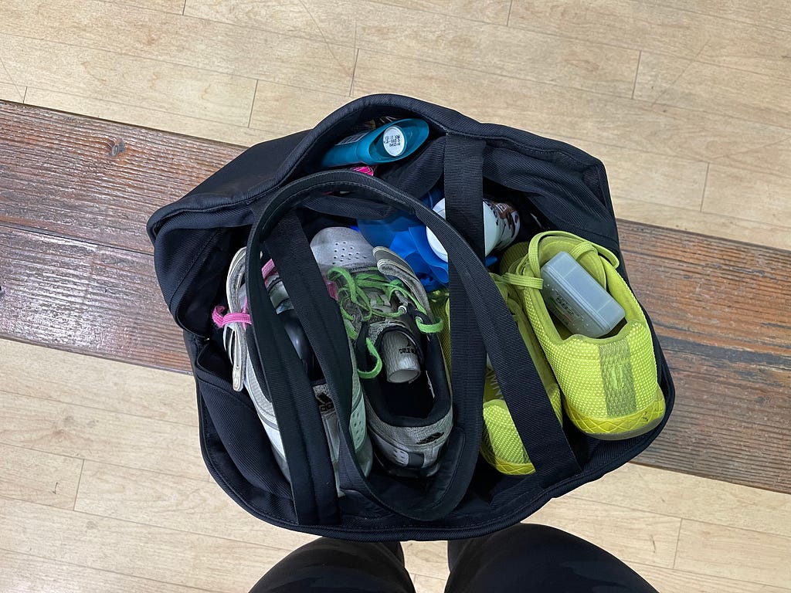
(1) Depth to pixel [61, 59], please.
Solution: Approx. 1.102 meters
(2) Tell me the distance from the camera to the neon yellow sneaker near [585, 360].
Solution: Approx. 0.816 meters
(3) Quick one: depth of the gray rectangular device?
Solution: Approx. 0.854 meters
